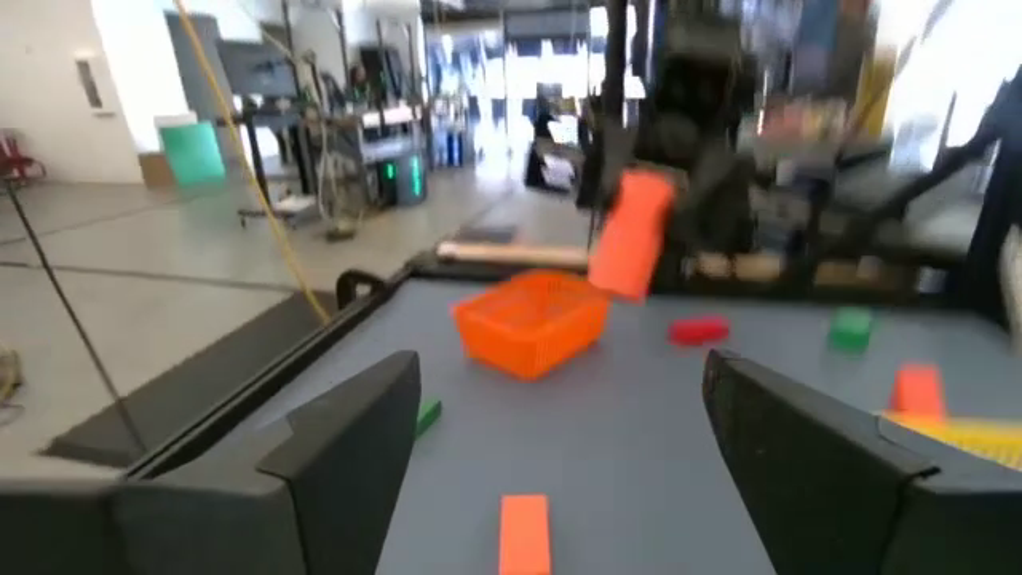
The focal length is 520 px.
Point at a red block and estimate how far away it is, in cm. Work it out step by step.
Location: (693, 333)
Endpoints: (671, 330), (728, 330)
Apparent size = 728 − 671 = 57 px
Physical size ≈ 6.5 cm
Distance = focal length × physical size ÷ apparent size = 520 × 6.5 ÷ 57 = 59.3 cm
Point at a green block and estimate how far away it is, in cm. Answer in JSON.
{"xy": [853, 320], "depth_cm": 54.0}
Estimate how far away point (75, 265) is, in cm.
364.3
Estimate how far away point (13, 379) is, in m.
2.301
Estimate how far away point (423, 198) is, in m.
4.977
